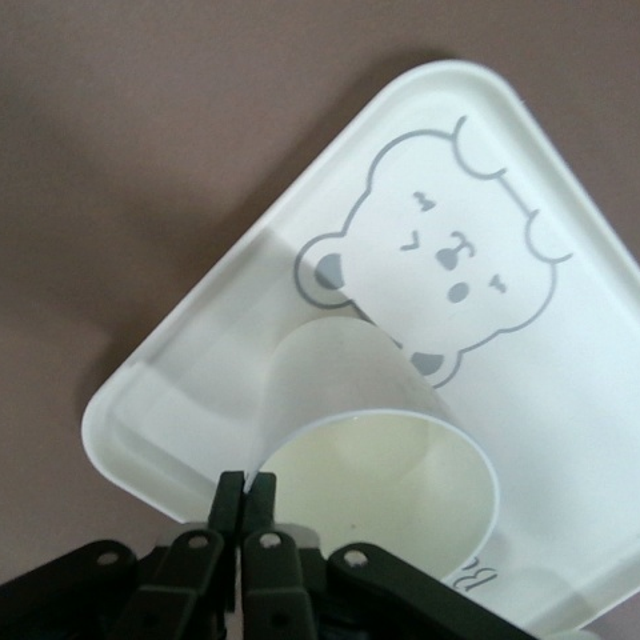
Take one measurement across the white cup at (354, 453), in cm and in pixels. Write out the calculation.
Physical span ~ 10.0 cm
Edge pixels: (272, 357), (454, 570)
Span in the image = sqrt((454 - 272)**2 + (570 - 357)**2) = 280 px
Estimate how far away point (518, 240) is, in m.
0.21
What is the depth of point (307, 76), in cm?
18.1
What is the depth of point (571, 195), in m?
0.20
